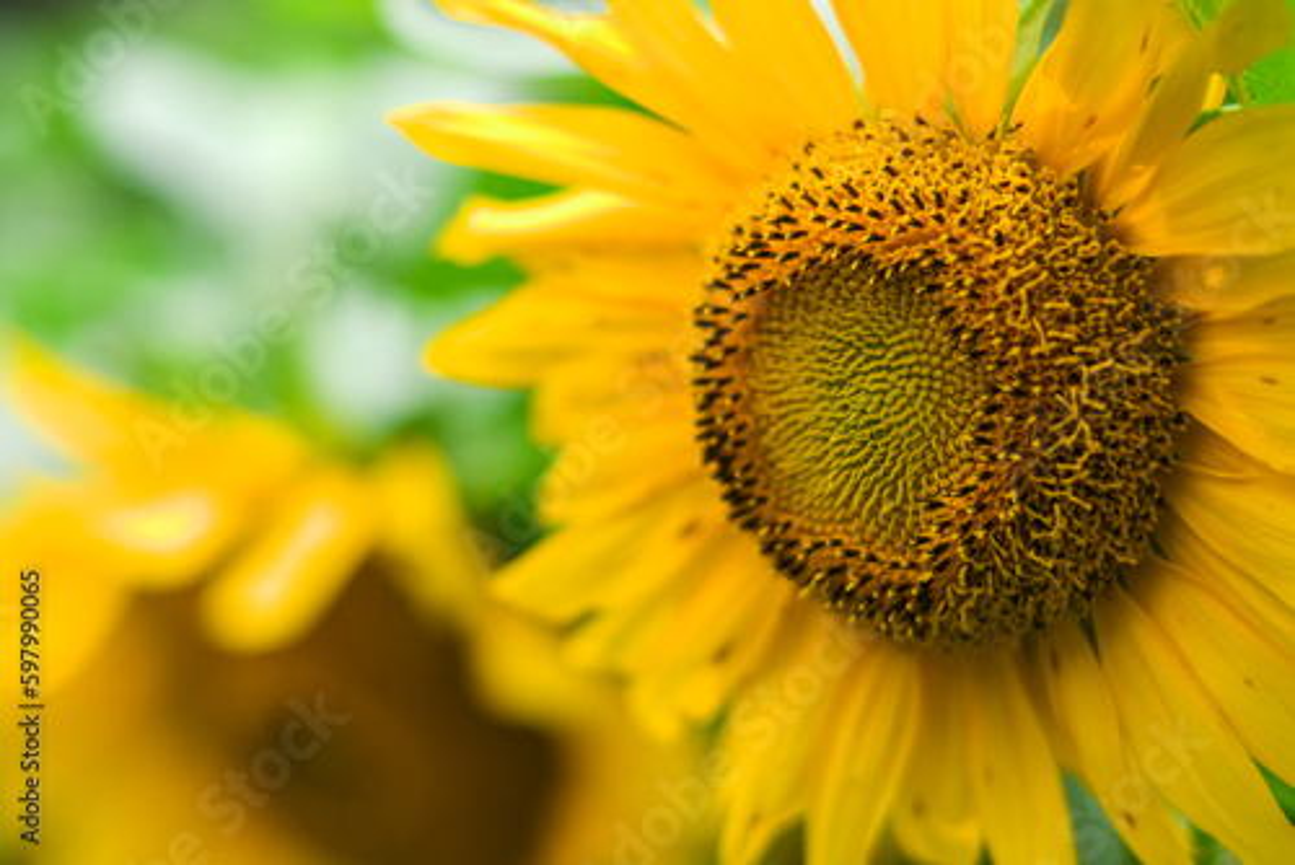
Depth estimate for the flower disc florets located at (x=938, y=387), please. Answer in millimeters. 457 mm.
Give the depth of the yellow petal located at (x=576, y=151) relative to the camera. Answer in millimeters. 489 mm or so.
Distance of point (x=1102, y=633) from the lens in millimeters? Somewhere near 472 mm.
